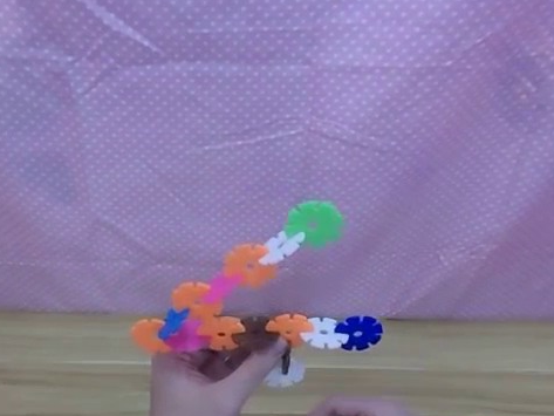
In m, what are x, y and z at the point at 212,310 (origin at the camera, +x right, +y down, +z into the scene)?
(-0.041, 0.073, 0.341)

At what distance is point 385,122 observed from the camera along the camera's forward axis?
604 millimetres

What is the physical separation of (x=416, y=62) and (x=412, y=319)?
1.372 feet

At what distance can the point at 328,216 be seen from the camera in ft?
1.028

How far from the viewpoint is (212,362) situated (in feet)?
1.262

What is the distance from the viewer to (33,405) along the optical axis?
0.606m

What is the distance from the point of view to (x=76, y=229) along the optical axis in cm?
68.3

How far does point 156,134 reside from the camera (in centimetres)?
63.2

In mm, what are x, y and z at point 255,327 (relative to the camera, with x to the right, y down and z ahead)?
(-14, 87, 349)

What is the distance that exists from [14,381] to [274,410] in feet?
1.089

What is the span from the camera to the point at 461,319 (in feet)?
2.688

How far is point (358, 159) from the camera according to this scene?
62.9cm

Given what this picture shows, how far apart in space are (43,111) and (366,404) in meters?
0.477

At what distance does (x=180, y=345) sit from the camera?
338 millimetres

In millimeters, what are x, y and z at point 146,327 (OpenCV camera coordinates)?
(-85, 87, 344)
